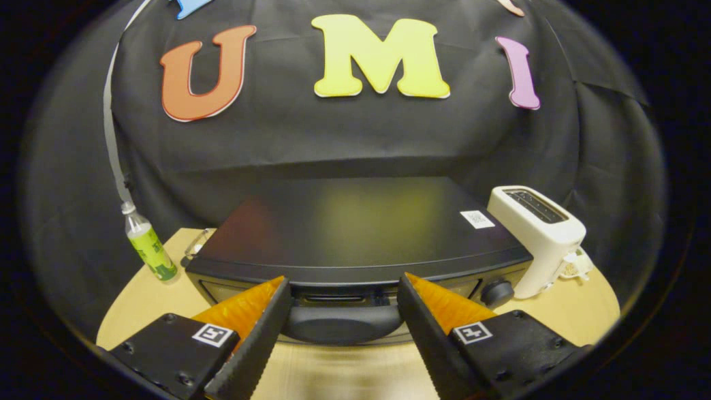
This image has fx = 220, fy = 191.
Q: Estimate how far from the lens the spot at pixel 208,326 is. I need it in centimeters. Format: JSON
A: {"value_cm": 6.3}
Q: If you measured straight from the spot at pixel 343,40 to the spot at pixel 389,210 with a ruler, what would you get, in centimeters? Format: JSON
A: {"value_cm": 51.7}
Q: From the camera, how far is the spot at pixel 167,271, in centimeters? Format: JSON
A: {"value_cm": 30.2}
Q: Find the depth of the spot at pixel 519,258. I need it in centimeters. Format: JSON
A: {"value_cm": 15.8}
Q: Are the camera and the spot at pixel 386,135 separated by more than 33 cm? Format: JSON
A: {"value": true}
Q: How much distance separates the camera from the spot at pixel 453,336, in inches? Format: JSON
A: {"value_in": 2.6}
